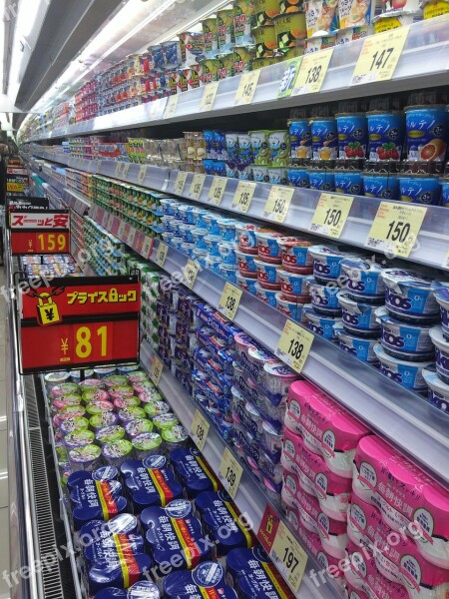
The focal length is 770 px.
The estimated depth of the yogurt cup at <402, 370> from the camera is 98.6 cm.
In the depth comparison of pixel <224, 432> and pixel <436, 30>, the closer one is pixel <436, 30>.
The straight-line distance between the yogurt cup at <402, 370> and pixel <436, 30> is 41.4 cm.
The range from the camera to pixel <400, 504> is 91.0 cm.
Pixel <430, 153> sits 100.0 cm from the camera.
